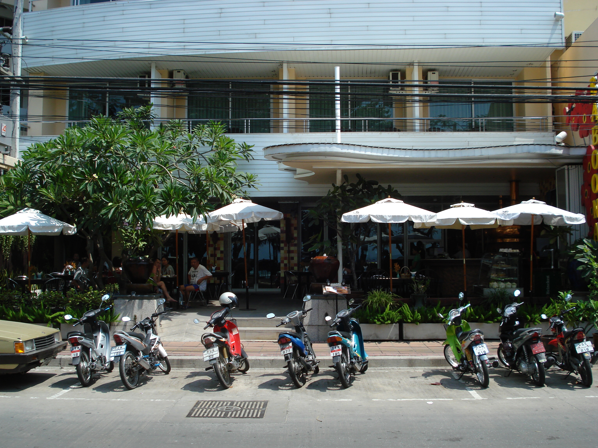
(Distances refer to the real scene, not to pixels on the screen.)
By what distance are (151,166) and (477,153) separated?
813cm

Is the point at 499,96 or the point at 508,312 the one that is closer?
the point at 508,312

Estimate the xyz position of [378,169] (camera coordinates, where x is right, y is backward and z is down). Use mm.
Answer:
(2212, -12898, -1517)

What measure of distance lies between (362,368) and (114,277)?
780cm

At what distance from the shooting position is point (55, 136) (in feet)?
51.2

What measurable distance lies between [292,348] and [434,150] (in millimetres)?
7546

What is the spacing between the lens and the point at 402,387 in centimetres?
702

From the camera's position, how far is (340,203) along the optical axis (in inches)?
503

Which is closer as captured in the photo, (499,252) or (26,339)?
(26,339)

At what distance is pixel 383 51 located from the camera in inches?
569

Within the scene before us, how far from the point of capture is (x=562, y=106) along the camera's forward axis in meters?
14.8

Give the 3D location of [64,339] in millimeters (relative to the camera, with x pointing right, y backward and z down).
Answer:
(-4914, -9773, 2419)

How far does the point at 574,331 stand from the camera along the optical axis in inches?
269

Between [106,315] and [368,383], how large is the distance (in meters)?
5.56

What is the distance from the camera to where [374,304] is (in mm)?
9648

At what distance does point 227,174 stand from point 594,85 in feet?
31.4

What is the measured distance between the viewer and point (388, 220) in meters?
9.57

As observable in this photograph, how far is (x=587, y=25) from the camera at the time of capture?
1602cm

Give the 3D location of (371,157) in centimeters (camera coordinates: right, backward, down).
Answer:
(190, -1212, -174)

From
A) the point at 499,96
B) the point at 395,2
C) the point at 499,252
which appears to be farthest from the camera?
the point at 395,2

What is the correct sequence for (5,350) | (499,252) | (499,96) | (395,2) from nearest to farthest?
(5,350) → (499,96) → (499,252) → (395,2)

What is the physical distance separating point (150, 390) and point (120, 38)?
12.2 metres
